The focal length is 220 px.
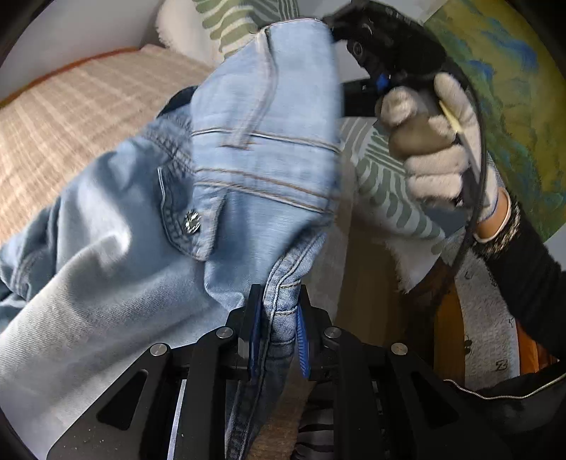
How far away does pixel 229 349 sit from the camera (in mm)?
71

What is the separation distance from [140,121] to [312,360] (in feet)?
0.869

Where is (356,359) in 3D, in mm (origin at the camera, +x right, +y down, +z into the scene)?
(27, 43, 63)

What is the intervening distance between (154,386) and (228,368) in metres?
0.027

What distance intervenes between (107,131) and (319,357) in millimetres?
257

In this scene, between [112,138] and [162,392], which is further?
[112,138]

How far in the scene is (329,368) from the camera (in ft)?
0.212

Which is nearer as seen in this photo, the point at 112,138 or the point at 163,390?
the point at 163,390

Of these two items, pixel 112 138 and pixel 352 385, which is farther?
pixel 112 138

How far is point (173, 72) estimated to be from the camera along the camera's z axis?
289 mm

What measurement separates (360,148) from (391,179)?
0.145 metres

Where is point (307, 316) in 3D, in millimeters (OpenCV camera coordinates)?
(13, 36, 93)

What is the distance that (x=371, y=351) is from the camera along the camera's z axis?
71 mm

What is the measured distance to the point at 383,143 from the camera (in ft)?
2.559

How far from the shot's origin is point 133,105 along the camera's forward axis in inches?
7.56

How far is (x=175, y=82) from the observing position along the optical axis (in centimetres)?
26.7

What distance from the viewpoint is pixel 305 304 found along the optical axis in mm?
102

